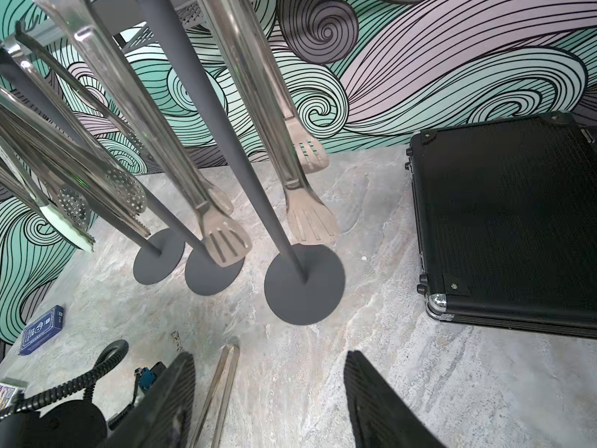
fingertips to the black case at pixel column 515, row 189 along approach axis: 11 in
the black case at pixel column 515, row 189 left or right of hand: right
